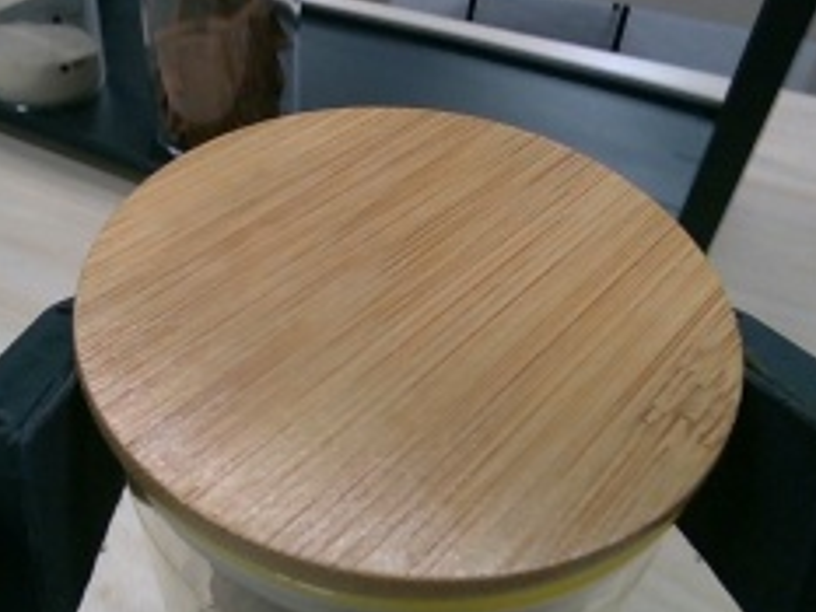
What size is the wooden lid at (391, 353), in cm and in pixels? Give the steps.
True size ~ 5.6 cm
Edges: (78, 353), (740, 353)
Size in the image = 740 - 78 = 662 px
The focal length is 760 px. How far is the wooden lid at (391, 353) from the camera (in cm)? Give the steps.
Depth = focal length * true size / size in the image = 760 * 5.6 / 662 = 6.4 cm
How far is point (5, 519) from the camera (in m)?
0.064
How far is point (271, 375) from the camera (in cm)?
6.1
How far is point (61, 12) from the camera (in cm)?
32.5
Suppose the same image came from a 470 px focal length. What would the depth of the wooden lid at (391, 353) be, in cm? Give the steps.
Depth = focal length * true size / size in the image = 470 * 5.6 / 662 = 4.0 cm
